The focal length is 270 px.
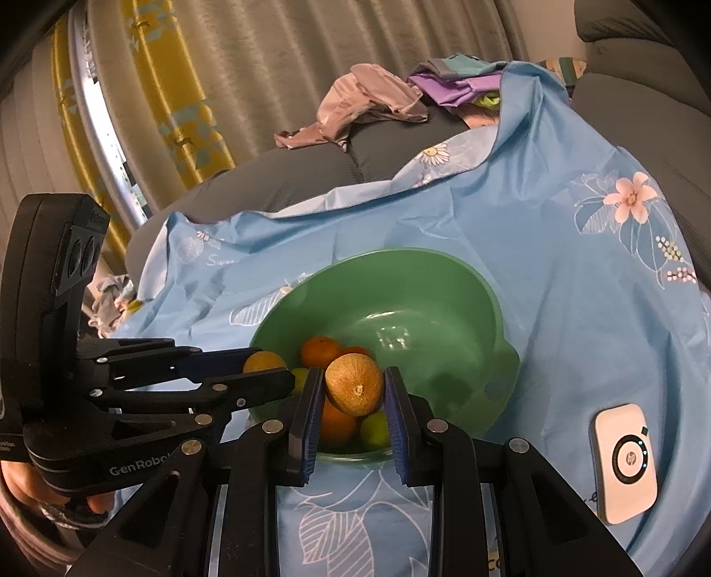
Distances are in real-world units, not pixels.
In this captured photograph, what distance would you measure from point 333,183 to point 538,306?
0.480m

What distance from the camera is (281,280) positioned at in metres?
0.447

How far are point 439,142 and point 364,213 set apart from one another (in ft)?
0.757

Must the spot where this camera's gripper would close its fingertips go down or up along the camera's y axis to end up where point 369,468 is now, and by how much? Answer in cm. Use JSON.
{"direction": "down", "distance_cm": 9.0}

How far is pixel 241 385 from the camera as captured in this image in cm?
12.1

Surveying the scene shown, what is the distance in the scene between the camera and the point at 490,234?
0.374 metres

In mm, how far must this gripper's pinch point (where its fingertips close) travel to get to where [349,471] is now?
110

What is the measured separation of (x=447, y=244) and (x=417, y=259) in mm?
159

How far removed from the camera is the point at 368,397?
0.342 feet

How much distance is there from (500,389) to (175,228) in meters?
0.738

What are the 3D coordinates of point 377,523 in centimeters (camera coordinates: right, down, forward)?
(1.6, 15.4, 14.6)

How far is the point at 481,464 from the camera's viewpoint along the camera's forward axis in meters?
0.061

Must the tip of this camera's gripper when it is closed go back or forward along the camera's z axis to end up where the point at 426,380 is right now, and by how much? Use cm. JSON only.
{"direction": "forward", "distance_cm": 9.9}

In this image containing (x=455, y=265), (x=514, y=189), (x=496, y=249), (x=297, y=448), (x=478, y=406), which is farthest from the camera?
(x=514, y=189)

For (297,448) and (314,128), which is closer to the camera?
(297,448)

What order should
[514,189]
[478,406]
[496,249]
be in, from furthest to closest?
[514,189] → [496,249] → [478,406]

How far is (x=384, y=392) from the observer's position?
4.28 inches

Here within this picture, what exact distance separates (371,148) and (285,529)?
2.103 feet

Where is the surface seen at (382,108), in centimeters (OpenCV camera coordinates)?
(6.2, -43.2, 49.0)

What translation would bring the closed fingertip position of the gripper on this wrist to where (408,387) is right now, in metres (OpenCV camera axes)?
(0.046, 0.037, 0.100)

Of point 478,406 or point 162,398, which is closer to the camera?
point 162,398

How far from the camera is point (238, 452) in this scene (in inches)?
2.49

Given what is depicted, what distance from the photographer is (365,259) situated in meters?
0.273

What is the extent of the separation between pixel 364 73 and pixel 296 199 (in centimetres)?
33.5

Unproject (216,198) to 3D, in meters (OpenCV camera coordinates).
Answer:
(-0.337, -0.259, 0.573)

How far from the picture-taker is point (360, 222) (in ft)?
1.690

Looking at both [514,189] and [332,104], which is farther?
[332,104]
